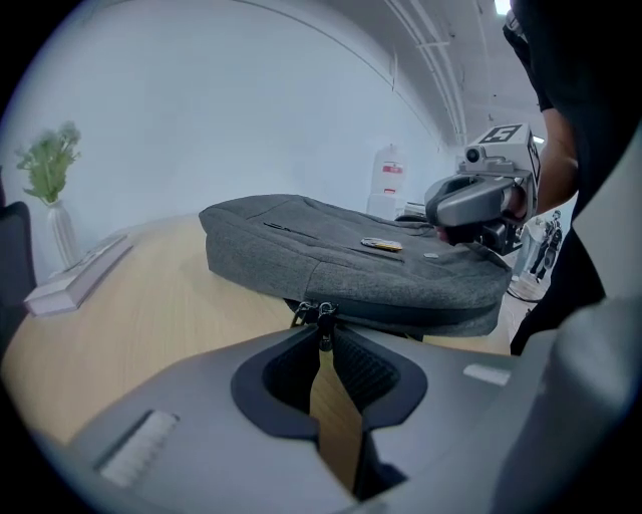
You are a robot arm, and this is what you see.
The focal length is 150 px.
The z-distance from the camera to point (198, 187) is 22.1 inches.
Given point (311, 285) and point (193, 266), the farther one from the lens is point (193, 266).
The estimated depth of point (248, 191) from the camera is 28.9 inches.
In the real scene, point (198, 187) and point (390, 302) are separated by 33.9 inches, point to point.
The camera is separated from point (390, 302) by 4.3 inches.
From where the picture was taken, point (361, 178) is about 49.4 inches away.
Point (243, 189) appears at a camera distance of 28.1 inches.
